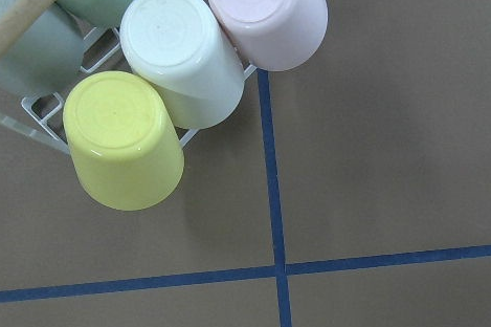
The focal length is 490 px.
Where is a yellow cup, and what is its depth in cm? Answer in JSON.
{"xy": [126, 149], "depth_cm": 28.1}
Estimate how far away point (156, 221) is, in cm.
43.1
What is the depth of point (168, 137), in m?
0.303
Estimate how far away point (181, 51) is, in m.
0.285
